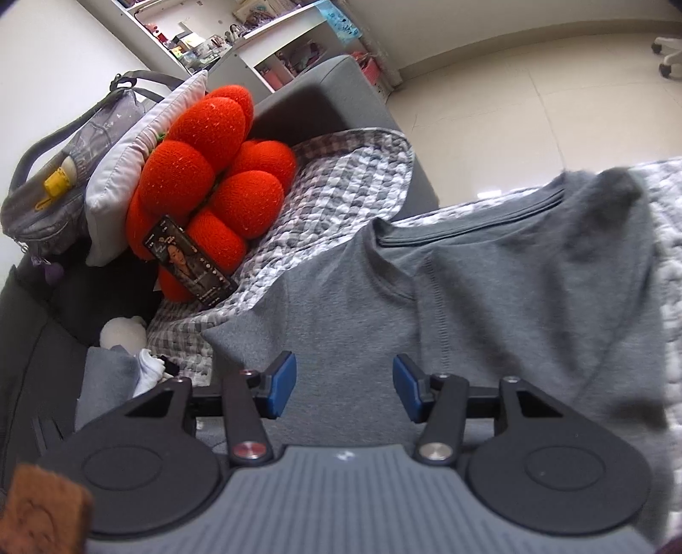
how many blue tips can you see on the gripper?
there are two blue tips.

The spot at (92, 374) to the spot at (143, 172), how far in millimetres? Return JSON.
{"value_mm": 328}

How far does the spot at (92, 374) lie from the point of view of this shot in millimetres? Return JSON.
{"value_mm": 363}

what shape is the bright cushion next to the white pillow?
it's shaped like a flower with puffy, rounded petals.

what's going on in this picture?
a gripper with two fingers is held over a grey shirt lying on a checkered cover, with a bright orange-red cushion, a white pillow and a bag off to the left.

Which one is closer to the lens, the orange flower cushion at (205, 171) or the grey T-shirt at (512, 298), in this image? Return JSON.
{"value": "grey T-shirt"}

